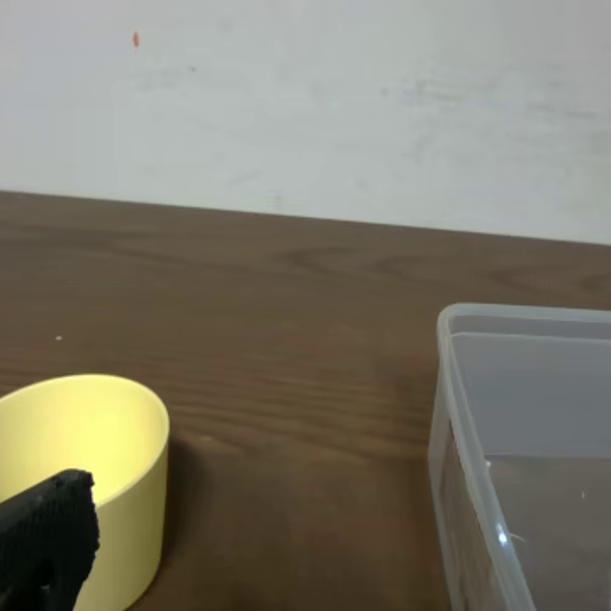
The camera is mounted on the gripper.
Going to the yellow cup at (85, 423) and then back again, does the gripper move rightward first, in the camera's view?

no

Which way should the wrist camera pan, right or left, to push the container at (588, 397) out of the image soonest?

left

